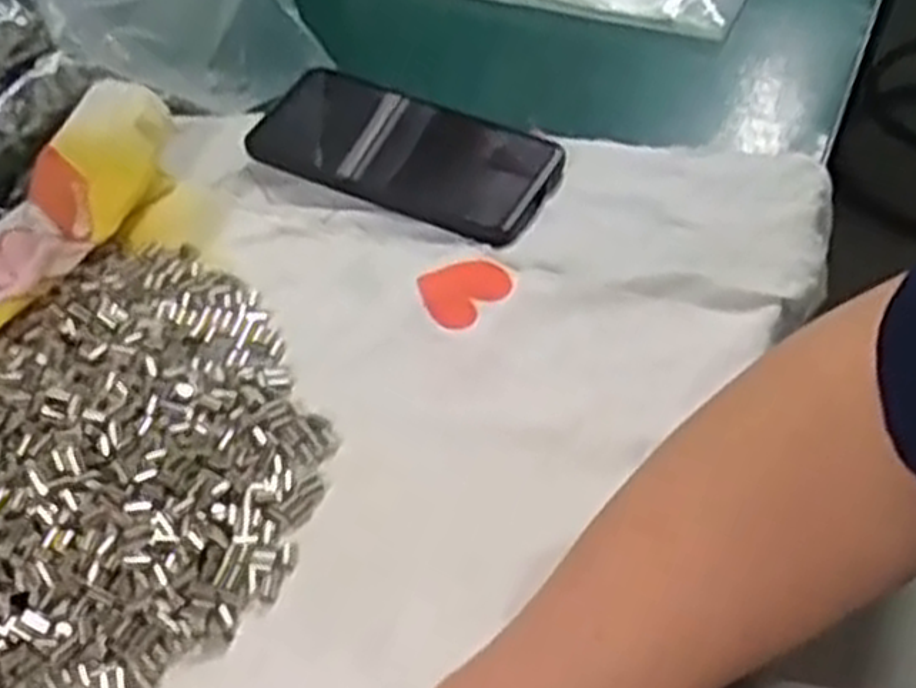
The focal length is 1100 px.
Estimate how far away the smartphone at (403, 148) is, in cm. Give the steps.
Edge pixels: (266, 111), (542, 204)
True size across the line of sight: about 15.8 cm
Size in the image = sqrt((542 - 266)^2 + (204 - 111)^2) = 291 px
Distance from the camera = focal length * true size / size in the image = 1100 * 15.8 / 291 = 59.7 cm
